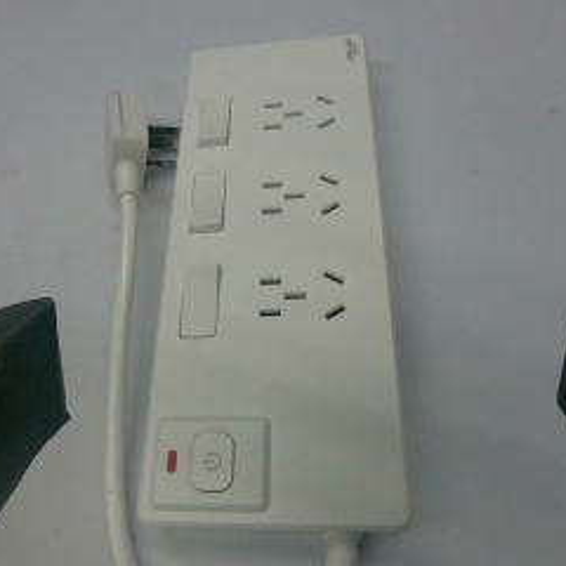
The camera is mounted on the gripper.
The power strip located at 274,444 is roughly 3.3 inches across.
